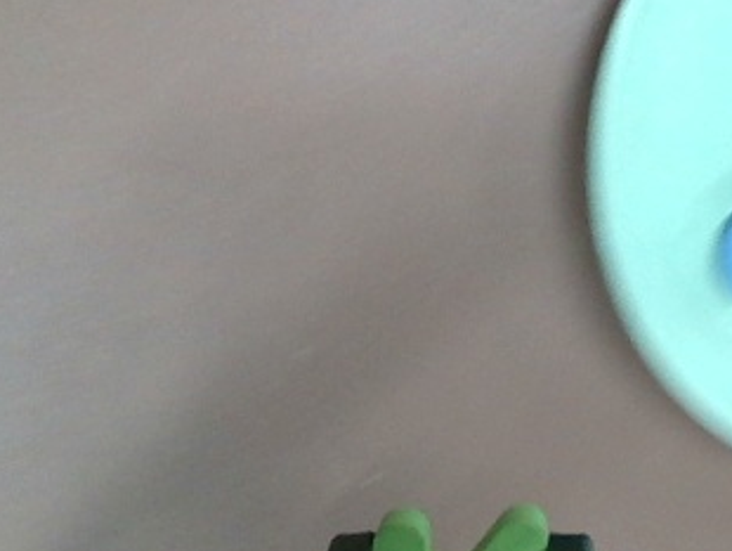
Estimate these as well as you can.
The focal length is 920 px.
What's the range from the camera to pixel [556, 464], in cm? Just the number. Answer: 28.0
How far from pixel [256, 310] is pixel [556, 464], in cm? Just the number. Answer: 10.2
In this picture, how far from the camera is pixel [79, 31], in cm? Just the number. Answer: 25.9
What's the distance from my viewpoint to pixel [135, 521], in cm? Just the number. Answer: 29.4
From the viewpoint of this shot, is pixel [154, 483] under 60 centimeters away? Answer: yes
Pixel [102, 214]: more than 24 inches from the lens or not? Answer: no
